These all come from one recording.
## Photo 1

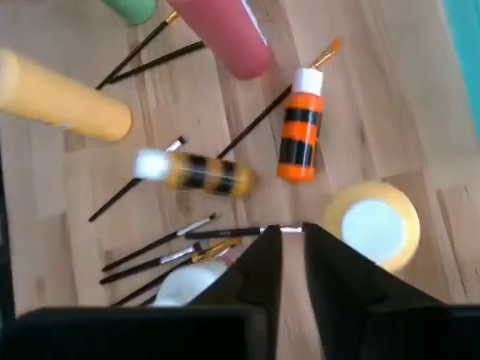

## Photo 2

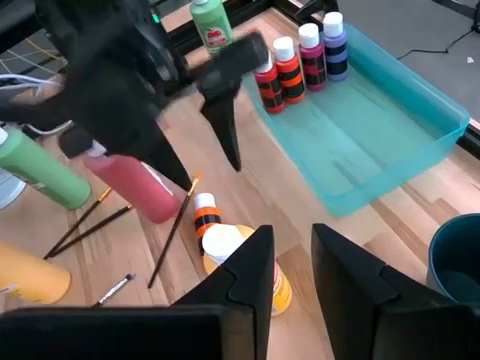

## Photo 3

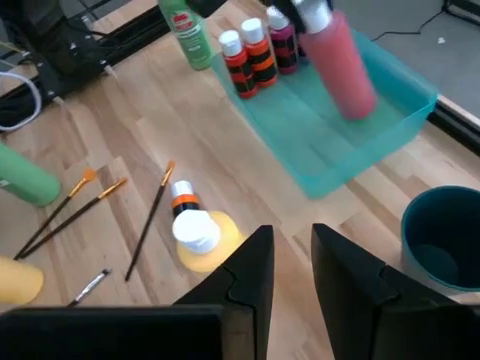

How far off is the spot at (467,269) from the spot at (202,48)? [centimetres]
47.2 centimetres
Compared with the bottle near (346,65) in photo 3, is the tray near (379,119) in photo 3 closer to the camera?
Nope
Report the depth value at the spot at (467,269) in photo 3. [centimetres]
28.2 centimetres
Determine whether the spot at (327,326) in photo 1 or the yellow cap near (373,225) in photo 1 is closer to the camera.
The spot at (327,326) in photo 1
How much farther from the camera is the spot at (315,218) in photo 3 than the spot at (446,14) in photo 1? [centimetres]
9.6 centimetres
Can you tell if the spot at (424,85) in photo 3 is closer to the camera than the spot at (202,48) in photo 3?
Yep
